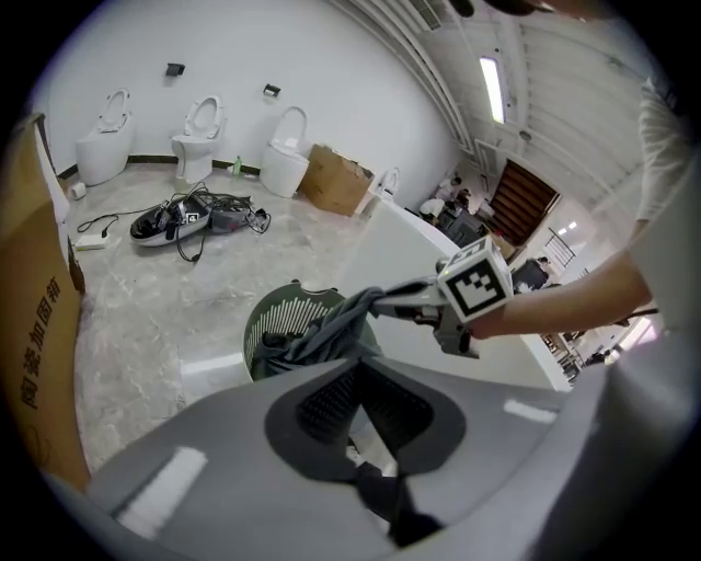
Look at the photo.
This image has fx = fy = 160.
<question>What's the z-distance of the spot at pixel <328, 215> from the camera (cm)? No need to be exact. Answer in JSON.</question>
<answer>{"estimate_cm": 179}</answer>
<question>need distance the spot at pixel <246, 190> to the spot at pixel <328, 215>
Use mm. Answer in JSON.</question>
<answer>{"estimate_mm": 891}</answer>
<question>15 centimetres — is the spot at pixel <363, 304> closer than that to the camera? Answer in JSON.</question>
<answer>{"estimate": false}</answer>
